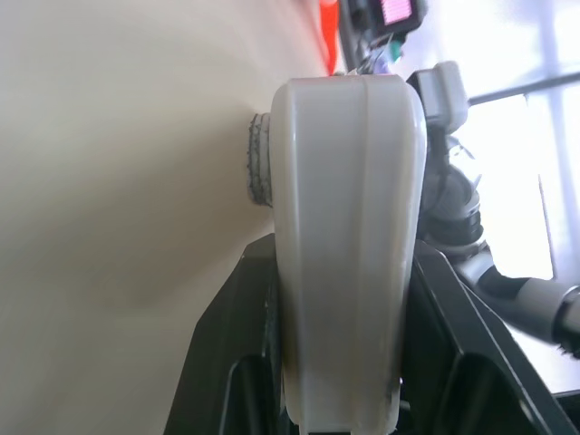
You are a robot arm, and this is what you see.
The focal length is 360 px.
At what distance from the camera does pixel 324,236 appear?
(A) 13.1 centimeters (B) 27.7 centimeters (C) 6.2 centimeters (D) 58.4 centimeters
C
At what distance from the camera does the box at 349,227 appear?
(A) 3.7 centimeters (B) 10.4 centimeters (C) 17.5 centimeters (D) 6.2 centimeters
D
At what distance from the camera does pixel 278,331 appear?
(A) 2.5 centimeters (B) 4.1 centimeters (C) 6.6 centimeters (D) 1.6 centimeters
C
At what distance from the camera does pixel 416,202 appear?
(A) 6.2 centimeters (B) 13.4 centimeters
A
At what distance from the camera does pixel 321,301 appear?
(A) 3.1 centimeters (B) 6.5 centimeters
B
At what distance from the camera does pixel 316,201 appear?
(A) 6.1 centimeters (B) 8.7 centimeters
A
